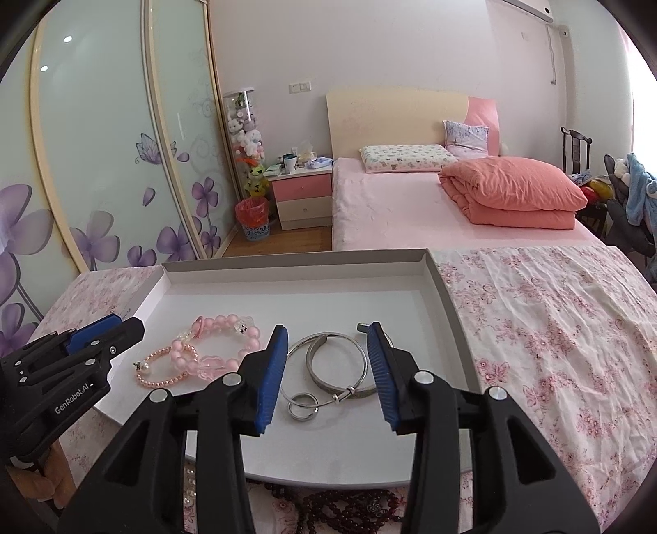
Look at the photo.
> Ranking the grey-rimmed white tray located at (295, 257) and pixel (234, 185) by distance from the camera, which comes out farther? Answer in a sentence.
Between the grey-rimmed white tray located at (295, 257) and pixel (234, 185), the object deeper in the scene is pixel (234, 185).
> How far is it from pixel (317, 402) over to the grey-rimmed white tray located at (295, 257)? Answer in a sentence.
The estimated distance from the grey-rimmed white tray located at (295, 257) to pixel (317, 402) is 0.15 m.
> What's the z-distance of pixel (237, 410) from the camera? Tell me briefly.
Along the camera's viewing axis, pixel (237, 410) is 0.06 m out.
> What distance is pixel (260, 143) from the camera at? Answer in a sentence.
Seen from the camera, pixel (260, 143) lies at a depth of 1.75 m.
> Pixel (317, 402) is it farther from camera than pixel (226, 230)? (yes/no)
no
